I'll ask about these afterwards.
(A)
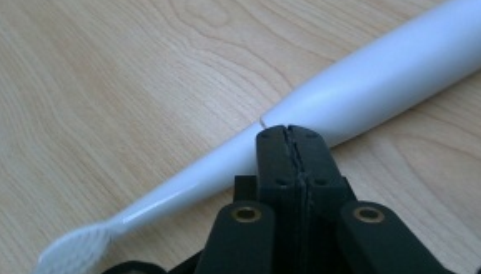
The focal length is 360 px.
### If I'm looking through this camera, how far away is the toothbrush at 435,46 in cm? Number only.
11.1

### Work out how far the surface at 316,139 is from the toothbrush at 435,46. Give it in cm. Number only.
5.5

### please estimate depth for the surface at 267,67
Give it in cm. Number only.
14.0

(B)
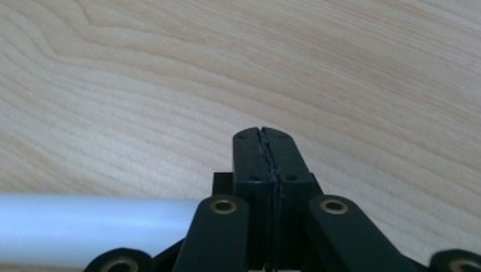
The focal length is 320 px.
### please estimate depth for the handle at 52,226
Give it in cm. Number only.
10.8

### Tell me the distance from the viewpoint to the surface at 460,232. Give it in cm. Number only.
12.2

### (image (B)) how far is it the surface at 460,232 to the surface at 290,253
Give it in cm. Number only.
8.3

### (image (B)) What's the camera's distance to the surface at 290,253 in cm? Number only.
7.8

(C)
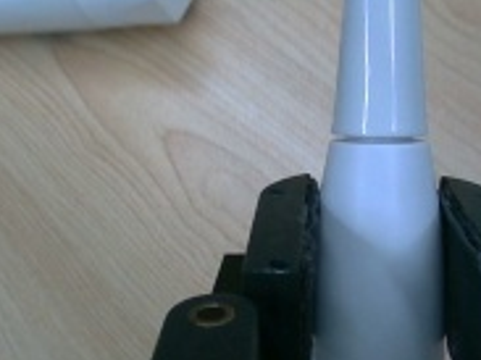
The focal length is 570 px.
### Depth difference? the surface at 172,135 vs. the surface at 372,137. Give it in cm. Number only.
10.1

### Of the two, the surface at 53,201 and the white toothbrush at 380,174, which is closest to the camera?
white toothbrush at 380,174

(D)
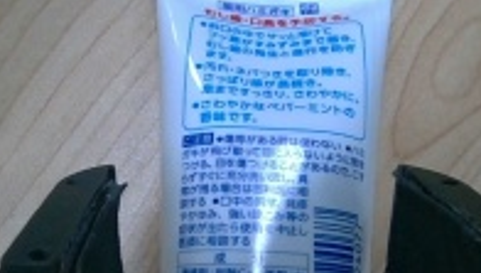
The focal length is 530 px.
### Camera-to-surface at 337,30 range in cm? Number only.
13.1

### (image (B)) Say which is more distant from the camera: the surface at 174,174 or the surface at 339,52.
surface at 339,52

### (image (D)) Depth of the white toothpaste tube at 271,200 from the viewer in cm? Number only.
10.5

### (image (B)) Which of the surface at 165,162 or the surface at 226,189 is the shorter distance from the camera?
surface at 226,189

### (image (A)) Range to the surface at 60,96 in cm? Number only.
15.5

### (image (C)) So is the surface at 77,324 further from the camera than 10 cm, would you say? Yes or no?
yes

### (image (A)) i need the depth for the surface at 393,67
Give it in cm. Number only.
11.2

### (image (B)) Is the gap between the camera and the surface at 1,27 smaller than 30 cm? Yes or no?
yes

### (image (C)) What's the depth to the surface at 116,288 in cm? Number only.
17.6

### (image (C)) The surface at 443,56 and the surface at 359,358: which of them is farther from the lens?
surface at 443,56

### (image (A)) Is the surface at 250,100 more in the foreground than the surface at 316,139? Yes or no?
no

